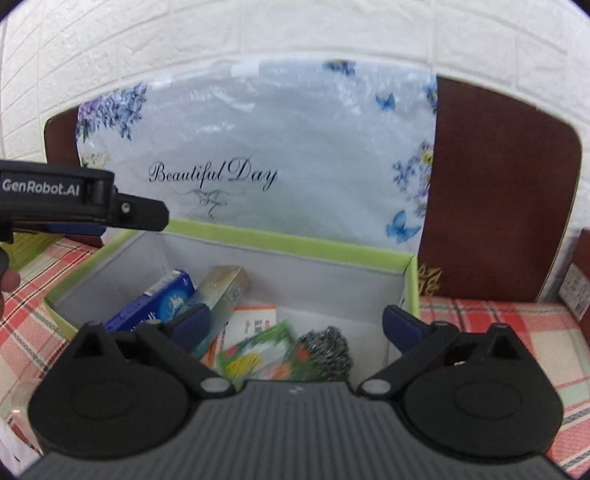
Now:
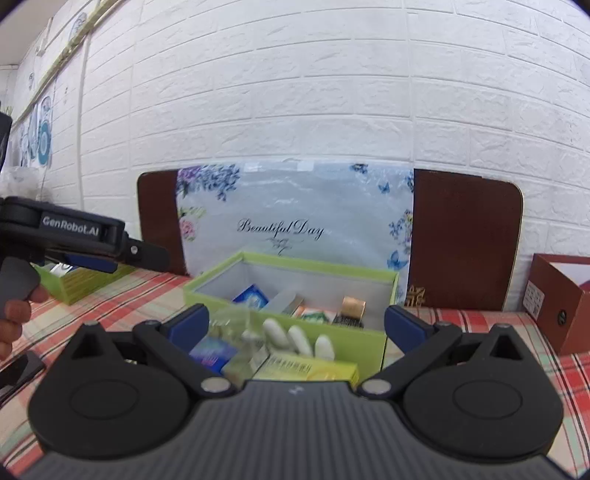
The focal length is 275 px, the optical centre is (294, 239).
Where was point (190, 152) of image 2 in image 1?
[94, 78]
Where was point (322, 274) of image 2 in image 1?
[274, 254]
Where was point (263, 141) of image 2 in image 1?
[183, 42]
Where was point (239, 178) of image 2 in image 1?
[145, 101]
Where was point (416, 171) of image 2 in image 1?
[439, 79]
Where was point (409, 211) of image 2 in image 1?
[428, 145]
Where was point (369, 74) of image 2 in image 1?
out of view
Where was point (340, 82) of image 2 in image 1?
out of view
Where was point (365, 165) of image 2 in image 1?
[351, 62]
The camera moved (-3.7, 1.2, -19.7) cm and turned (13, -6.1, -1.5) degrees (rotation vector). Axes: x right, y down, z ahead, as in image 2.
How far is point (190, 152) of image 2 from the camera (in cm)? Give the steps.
Same point in image 1: (94, 78)
Lens distortion: too large to triangulate
Depth ≈ 55.6 cm
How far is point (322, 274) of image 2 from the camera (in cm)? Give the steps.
Same point in image 1: (274, 254)
Lens distortion: small
Without the rotation = (274, 254) rotated by (-13, 6.1, 1.5) degrees = (302, 318)
Disparity in y = 318 − 274 = 44 px
Pixels from centre = 318 − 239 = 79 px
Depth = (focal length × move down − pixels from centre × move ahead) / disparity = (275 × 1.2 − 79 × (-19.7)) / 44 = (330 − (-1556.3)) / 44 = 1886.3 / 44 = 42.9 cm
